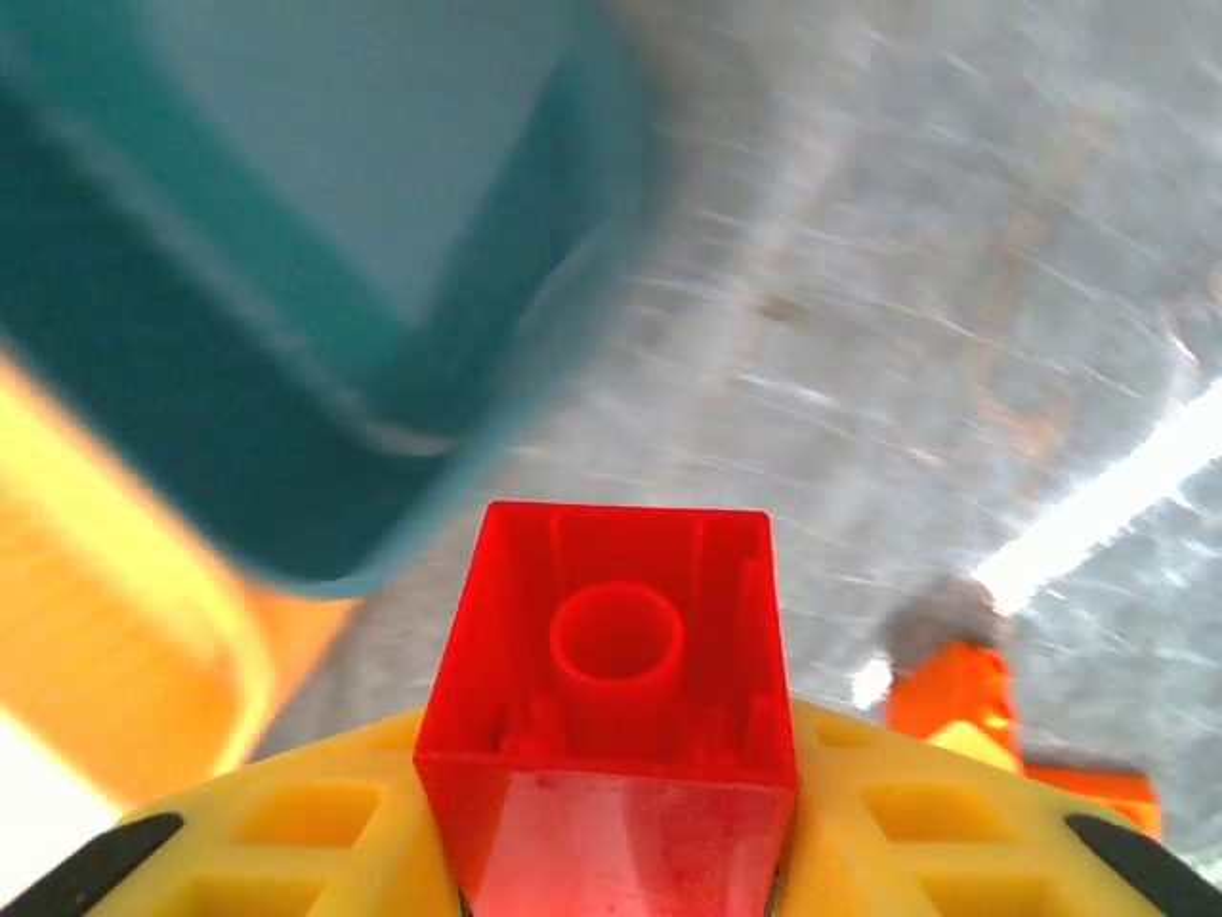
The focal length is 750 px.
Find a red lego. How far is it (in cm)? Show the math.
Pixel: (608, 768)
Edges: (428, 709), (787, 709)
Size in pixels = 787 − 428 = 359 px
Real size ≈ 3.2 cm
Depth = focal length × real size ÷ size in pixels = 750 × 3.2 ÷ 359 = 6.7 cm
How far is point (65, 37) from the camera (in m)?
0.220
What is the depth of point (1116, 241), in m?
0.151
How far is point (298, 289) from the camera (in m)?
0.226
